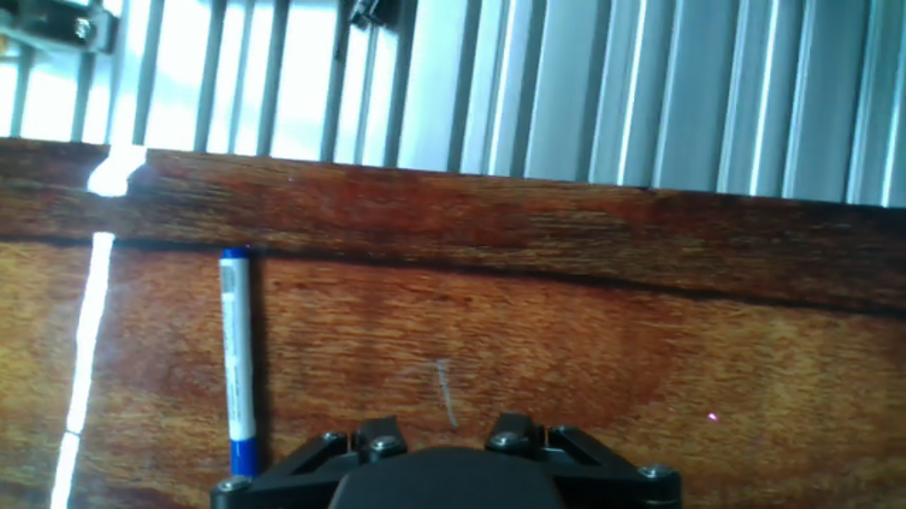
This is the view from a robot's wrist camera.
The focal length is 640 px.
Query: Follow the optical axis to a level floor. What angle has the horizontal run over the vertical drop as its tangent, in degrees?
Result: approximately 2°
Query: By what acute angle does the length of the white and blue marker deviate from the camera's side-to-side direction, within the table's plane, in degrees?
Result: approximately 87°
